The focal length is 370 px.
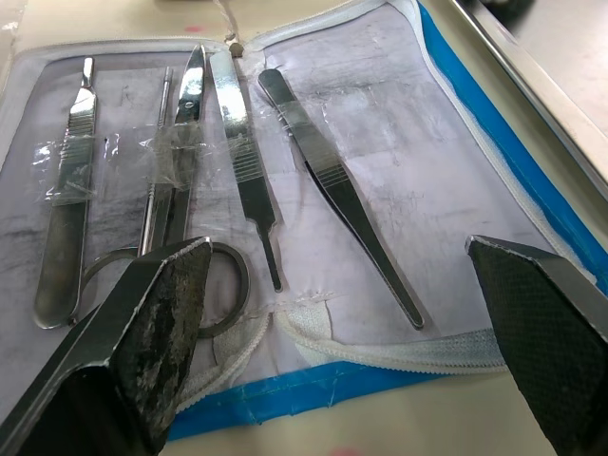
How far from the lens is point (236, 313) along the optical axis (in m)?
0.093

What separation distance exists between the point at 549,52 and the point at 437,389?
0.481ft

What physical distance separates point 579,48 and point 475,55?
47 mm

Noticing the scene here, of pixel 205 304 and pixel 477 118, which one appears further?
pixel 477 118

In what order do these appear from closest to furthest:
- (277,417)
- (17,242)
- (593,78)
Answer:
(277,417) < (17,242) < (593,78)

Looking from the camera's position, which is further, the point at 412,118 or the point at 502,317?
the point at 412,118

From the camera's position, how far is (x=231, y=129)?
0.130m

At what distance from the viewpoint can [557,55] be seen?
0.151m

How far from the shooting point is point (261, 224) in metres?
0.108

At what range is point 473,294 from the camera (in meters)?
0.096

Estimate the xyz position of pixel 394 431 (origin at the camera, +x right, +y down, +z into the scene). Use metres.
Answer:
(0.020, 0.045, 0.080)

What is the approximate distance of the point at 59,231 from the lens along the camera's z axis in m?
0.107

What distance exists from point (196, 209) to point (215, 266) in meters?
0.019

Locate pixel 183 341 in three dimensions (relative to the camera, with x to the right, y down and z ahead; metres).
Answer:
(-0.026, 0.025, 0.081)

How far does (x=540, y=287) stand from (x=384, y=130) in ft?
0.247

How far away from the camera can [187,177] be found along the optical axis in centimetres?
11.9

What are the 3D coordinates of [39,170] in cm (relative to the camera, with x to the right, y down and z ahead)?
(-8.8, -1.8, 12.2)

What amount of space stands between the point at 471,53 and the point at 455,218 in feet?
0.276

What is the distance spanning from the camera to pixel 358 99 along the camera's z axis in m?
0.137

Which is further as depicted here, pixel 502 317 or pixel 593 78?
pixel 593 78

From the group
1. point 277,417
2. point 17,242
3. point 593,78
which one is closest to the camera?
point 277,417

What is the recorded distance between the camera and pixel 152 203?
0.371 feet

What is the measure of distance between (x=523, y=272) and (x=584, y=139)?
72mm
